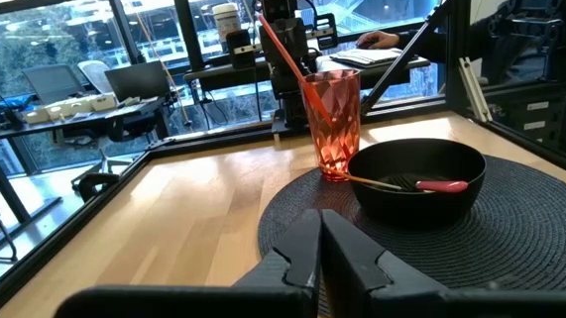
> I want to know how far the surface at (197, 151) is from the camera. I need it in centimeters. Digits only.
82.1
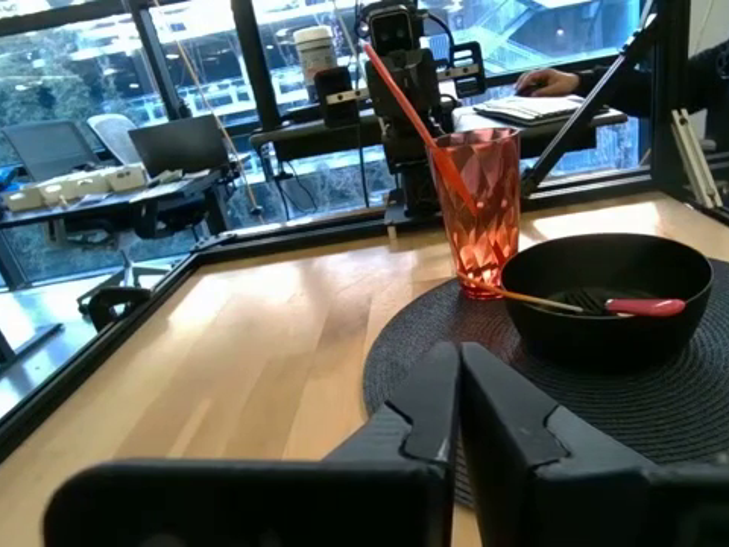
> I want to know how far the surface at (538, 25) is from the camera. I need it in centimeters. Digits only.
295.0
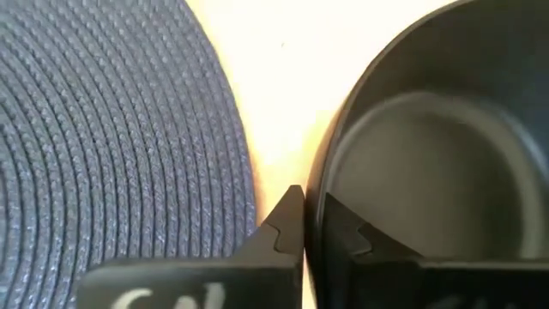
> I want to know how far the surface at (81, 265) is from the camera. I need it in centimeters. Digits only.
12.7
